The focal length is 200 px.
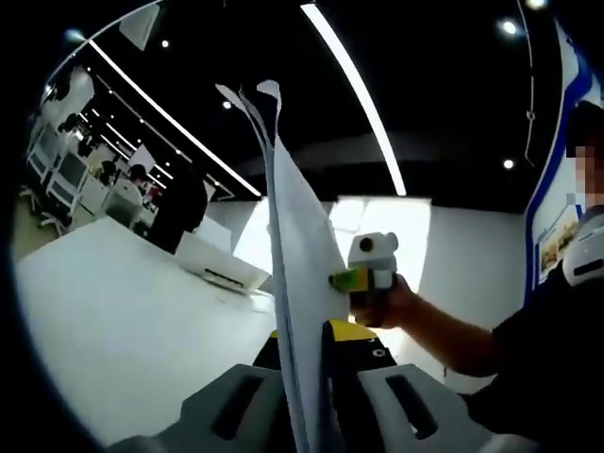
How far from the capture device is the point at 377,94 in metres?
1.794

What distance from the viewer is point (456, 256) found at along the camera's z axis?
2.116 meters

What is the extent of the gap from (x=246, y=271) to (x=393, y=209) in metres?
2.662

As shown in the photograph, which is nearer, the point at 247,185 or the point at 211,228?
the point at 211,228

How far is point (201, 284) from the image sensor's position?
547 mm

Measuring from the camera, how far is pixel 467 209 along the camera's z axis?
7.500 ft

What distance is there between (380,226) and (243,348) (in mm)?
2947

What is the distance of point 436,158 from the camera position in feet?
7.269

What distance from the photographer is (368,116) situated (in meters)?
1.716

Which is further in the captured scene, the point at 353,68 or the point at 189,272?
the point at 353,68

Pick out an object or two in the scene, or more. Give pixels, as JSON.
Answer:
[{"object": "white table", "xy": [123, 329]}]

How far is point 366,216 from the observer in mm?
3193

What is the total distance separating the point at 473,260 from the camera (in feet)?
6.392

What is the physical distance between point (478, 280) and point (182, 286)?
2.742 metres

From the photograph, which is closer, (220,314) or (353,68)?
(220,314)

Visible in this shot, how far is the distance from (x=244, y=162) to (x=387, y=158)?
9.883 feet

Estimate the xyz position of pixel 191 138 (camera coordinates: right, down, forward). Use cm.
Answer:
(-250.1, -174.1, 304.5)

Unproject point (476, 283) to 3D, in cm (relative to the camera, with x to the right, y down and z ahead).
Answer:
(192.9, 69.4, 179.5)
